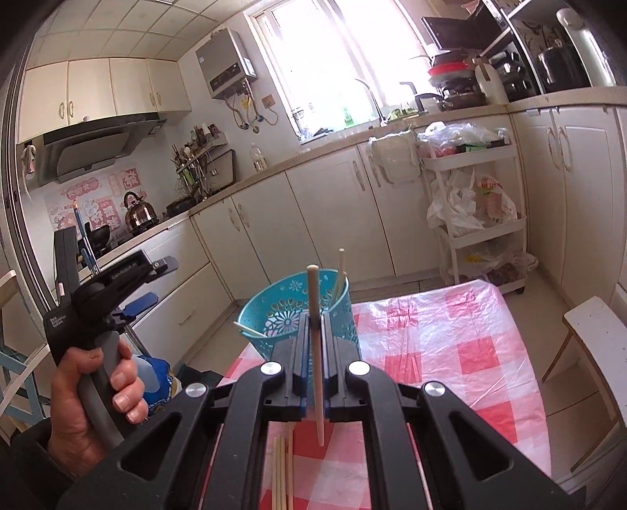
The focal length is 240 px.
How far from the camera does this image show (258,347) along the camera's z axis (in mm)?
238

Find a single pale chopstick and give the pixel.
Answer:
(316, 334)

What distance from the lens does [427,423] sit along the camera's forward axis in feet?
0.182

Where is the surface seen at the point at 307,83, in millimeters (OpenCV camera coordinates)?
(-56, -1285, 1379)

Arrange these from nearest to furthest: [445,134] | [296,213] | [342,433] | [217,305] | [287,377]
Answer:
[287,377] < [342,433] < [445,134] < [296,213] < [217,305]

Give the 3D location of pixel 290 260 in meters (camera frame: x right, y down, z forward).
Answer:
(-0.139, -0.015, 1.358)

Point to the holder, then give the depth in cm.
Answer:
(290, 310), 33.7 cm

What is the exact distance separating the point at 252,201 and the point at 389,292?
34.50 inches

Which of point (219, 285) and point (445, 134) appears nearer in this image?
point (445, 134)

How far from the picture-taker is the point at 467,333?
0.977ft

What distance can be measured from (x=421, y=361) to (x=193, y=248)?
148.6cm

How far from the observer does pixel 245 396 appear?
0.062 m

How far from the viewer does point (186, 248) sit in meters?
1.371

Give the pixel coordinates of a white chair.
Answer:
[596,345]

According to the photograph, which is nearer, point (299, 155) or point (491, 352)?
point (491, 352)

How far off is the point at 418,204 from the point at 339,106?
94.6 centimetres

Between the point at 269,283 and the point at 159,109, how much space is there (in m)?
1.635

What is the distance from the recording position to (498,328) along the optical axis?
271 millimetres

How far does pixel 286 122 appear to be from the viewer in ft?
4.907

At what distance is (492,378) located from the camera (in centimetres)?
21.4
